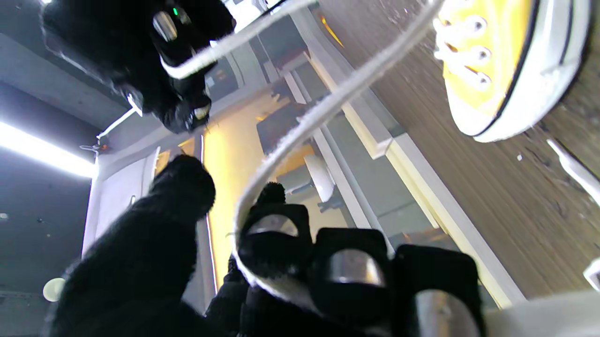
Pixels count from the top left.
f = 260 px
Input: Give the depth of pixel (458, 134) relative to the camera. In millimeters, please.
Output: about 337 millimeters
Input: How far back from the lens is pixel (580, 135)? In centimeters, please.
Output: about 16.2 centimeters
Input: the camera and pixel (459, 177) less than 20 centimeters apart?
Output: nope
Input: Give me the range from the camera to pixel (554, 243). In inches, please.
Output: about 9.1 inches
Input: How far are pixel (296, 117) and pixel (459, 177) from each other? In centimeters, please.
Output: about 44.1 centimeters
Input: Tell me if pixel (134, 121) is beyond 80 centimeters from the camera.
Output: yep
